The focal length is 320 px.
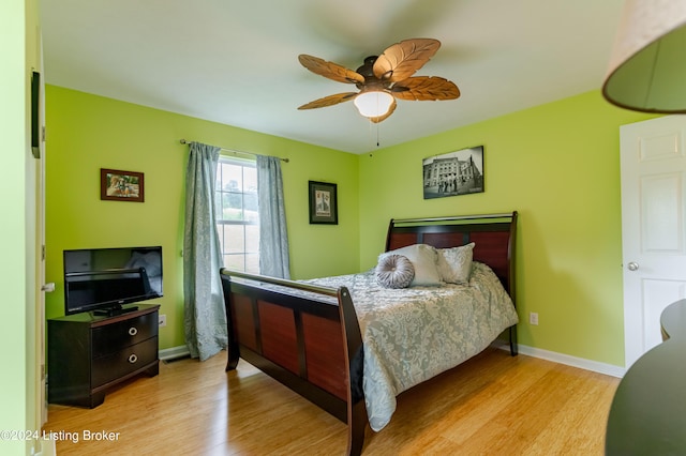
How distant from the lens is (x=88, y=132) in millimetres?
2746

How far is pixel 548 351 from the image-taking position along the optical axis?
9.91 feet

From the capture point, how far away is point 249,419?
2088mm

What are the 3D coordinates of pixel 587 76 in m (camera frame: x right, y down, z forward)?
(1.93, -1.20, 2.53)

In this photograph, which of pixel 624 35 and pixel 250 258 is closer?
pixel 624 35

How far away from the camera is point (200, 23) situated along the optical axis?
1.88m

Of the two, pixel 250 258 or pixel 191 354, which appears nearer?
pixel 191 354

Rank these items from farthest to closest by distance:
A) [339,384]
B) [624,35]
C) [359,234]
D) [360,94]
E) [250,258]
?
[359,234], [250,258], [360,94], [339,384], [624,35]

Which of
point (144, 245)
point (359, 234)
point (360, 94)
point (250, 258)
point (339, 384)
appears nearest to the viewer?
point (339, 384)

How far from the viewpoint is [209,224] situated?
128 inches

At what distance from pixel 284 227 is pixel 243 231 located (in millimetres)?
473

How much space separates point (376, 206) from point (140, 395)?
11.0 feet

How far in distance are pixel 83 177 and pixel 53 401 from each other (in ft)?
5.67

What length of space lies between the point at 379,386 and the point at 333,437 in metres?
0.53

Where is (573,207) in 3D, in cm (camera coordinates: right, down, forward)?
(207, -19, 288)

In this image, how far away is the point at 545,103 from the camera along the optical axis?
3.02m

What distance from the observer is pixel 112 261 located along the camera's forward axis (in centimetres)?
255

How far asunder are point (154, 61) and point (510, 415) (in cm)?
342

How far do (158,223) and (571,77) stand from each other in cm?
381

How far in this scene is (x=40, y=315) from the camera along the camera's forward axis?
1.58 meters

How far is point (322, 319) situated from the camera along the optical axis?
6.13ft

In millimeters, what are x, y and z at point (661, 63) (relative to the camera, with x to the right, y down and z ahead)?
(558, -288, 562)

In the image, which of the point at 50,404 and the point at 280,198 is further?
the point at 280,198
